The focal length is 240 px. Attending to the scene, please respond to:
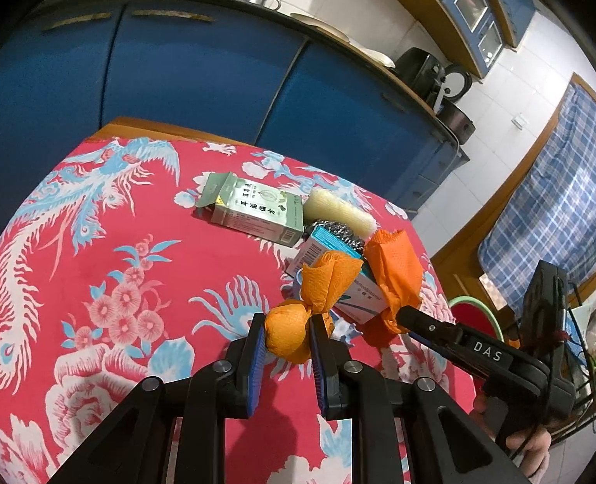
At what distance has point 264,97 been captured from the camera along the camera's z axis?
0.47m

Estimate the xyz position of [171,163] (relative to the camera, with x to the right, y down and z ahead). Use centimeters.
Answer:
(-15.1, -9.8, 24.9)

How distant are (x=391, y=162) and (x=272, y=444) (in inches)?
38.39

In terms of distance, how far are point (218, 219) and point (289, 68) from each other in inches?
17.29

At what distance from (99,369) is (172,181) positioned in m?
0.20

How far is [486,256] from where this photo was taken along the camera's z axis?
1.06m

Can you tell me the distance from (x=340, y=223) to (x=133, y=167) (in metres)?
0.24

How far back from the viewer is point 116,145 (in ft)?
0.74

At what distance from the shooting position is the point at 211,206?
20.6cm

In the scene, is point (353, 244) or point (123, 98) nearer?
point (353, 244)

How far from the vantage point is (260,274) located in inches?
7.92

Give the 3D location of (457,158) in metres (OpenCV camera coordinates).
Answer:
(0.914, -0.496, 1.091)

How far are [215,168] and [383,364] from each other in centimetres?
28.6

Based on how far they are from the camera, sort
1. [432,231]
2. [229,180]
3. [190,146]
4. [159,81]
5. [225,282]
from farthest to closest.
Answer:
[432,231]
[159,81]
[190,146]
[229,180]
[225,282]

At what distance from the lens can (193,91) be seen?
383 mm

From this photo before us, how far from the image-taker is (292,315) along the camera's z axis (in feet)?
0.37

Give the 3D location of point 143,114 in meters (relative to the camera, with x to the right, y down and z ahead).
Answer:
(-0.308, -0.265, 0.362)

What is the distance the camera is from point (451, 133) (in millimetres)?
951

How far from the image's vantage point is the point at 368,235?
25.7 centimetres

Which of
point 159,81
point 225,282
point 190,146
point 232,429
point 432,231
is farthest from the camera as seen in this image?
point 432,231

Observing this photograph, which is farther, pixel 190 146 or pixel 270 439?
pixel 190 146

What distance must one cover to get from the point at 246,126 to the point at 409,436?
596 mm
